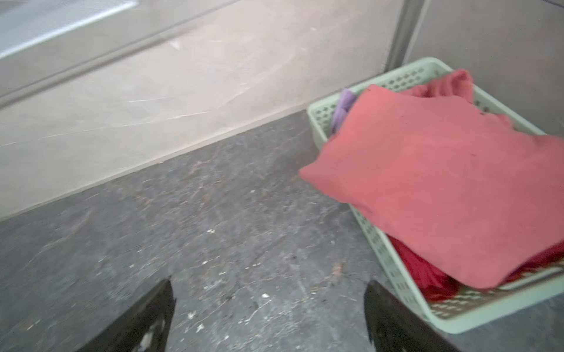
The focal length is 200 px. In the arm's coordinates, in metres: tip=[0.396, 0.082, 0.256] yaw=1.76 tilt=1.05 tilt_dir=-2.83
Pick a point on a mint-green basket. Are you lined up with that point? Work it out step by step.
Mint-green basket: pixel (473, 308)
Going straight down, the gripper lands at: (302, 303)
Gap right in the picture ~ 0.173 m
Gap up in the picture ~ -0.009 m
Picture right, in the arm's axes = (cos(yaw), sin(yaw)) = (cos(1.76), sin(1.76)) = (-0.188, 0.982)
Picture up, in the arm's axes = (-sin(yaw), cos(yaw)) = (-0.982, -0.188)
Move = gap right * picture right + gap up * picture up = 0.173 * (-0.188, 0.982) + (-0.009) * (-0.982, -0.188) = (-0.024, 0.172) m
Goal = tip + move = (0.396, 0.082) + (-0.024, 0.172) = (0.372, 0.254) m
Length of the move = sqrt((-0.024)**2 + 0.172**2) = 0.174 m
Lined up (within 0.02 m)? 0.174 >= 0.02, so no
